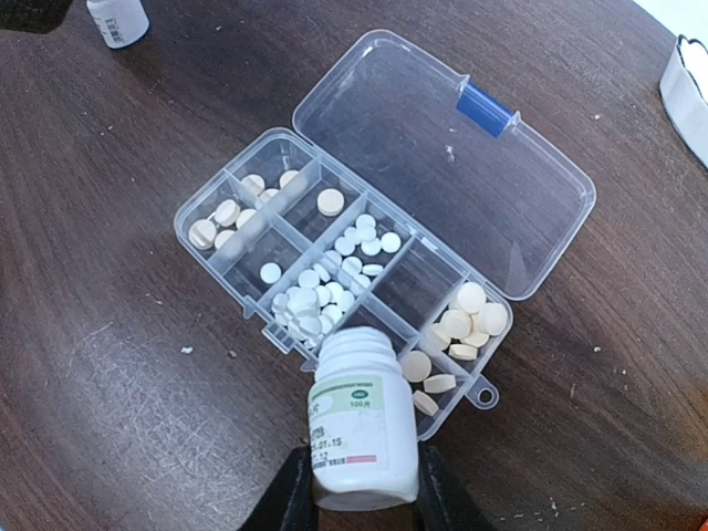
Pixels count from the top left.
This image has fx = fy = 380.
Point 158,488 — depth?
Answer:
117 millimetres.
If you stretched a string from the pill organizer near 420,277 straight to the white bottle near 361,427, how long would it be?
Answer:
82 millimetres.
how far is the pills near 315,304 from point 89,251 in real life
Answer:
113 millimetres.
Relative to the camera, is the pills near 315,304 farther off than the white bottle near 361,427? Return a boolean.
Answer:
True
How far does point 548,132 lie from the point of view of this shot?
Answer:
188 millimetres.
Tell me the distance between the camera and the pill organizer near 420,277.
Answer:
152 millimetres.
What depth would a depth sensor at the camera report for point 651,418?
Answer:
140 millimetres.
